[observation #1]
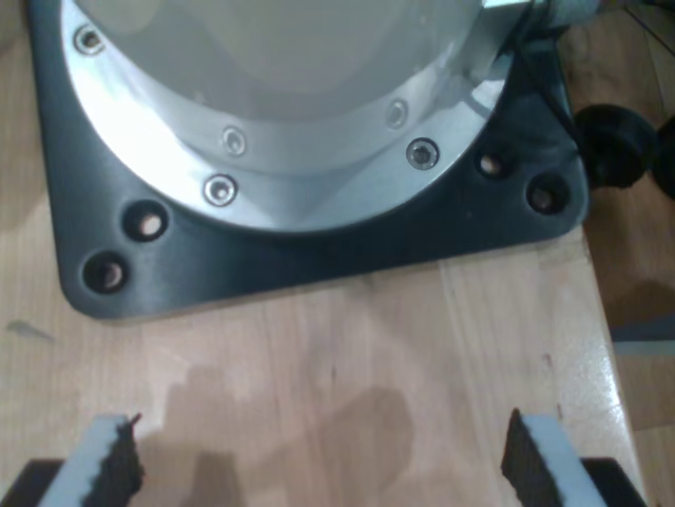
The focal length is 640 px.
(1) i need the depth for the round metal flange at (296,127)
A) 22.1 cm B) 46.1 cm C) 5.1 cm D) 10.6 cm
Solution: D)
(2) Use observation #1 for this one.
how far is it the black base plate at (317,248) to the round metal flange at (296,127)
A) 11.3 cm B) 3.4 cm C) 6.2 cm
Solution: C)
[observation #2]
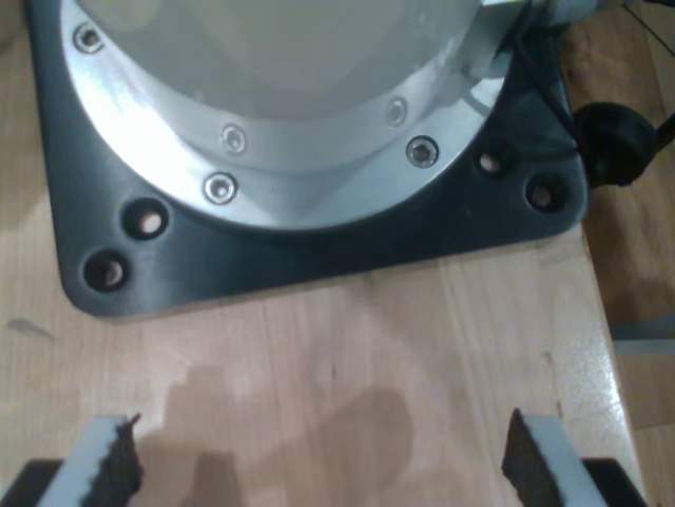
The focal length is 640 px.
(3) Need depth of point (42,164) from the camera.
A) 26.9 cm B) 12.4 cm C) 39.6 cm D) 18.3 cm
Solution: D)
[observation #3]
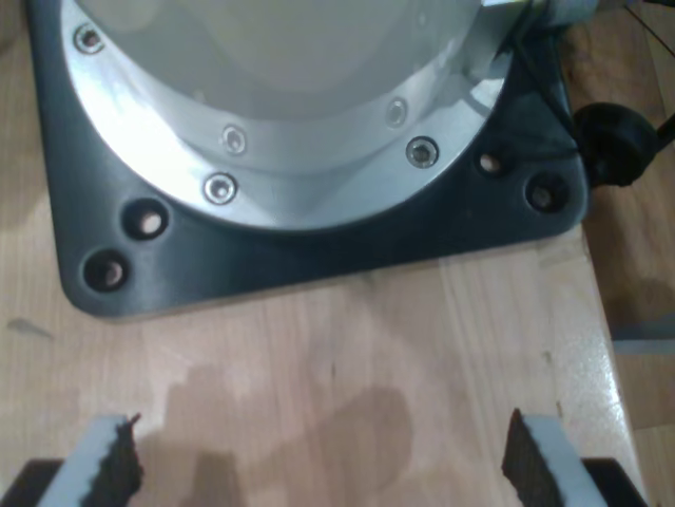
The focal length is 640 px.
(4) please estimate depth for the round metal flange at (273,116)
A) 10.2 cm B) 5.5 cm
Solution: A)
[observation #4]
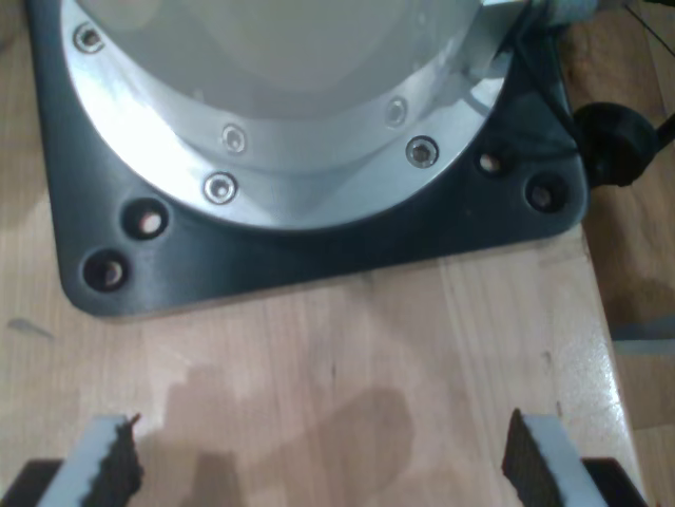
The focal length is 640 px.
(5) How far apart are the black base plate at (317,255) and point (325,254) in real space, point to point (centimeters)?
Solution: 0.2 cm
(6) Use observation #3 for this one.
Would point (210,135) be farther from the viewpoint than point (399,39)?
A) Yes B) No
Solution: A)
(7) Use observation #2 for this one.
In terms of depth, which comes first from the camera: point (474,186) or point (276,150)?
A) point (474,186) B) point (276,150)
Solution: B)
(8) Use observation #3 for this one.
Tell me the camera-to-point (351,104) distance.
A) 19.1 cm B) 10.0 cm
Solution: B)
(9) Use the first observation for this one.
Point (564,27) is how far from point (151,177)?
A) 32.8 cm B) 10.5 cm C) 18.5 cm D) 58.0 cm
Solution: B)
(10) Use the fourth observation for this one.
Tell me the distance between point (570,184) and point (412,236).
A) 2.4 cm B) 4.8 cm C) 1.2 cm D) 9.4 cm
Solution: B)
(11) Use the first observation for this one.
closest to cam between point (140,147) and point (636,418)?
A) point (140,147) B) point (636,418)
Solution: A)
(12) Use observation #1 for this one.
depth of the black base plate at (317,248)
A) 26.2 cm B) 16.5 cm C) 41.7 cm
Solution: B)
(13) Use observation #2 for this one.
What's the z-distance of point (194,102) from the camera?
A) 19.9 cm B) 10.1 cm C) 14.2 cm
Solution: B)
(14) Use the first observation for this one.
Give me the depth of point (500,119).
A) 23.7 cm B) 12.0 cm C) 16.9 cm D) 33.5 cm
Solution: C)
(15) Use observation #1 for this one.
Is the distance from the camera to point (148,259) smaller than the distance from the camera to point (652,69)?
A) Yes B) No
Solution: A)
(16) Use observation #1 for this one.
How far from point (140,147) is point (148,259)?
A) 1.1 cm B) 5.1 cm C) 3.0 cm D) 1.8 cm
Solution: C)
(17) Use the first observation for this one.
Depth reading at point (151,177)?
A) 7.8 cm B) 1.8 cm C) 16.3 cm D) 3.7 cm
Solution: C)
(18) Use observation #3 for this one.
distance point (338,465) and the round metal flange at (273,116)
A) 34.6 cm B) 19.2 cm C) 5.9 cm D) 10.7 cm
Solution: D)
